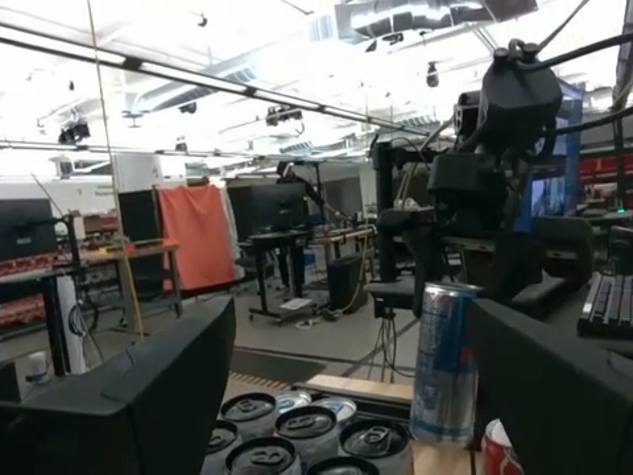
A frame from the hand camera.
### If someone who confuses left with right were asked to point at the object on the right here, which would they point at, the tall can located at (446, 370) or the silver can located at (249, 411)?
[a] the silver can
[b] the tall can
a

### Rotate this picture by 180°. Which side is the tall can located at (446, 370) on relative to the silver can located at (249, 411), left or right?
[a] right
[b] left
b

